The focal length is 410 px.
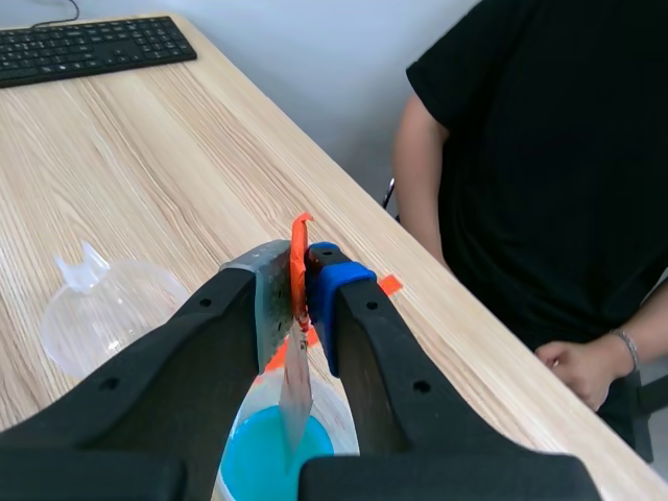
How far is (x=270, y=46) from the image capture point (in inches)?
30.09

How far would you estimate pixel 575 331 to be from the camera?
61.5 centimetres

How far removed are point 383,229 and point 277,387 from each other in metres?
0.23

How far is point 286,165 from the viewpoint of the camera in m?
0.55

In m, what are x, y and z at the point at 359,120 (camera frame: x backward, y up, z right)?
(-0.883, 0.277, 0.041)

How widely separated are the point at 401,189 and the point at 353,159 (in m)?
0.31

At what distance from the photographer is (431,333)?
43.1 cm

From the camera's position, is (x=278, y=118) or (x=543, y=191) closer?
(x=543, y=191)

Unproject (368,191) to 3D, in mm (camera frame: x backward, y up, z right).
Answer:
(-1039, 144, 72)

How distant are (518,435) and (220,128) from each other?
1.677 feet

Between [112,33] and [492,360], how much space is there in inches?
27.84

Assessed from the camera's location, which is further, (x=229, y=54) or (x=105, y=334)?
(x=229, y=54)

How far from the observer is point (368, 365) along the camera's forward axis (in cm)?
7.6

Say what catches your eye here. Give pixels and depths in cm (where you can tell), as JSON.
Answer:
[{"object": "blue liquid", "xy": [262, 459], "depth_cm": 31.2}, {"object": "strip", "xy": [294, 389]}]

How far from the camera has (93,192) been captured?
0.45 m

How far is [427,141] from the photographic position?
26.10 inches

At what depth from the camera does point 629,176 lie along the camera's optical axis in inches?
19.71

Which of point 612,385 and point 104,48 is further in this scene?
point 612,385
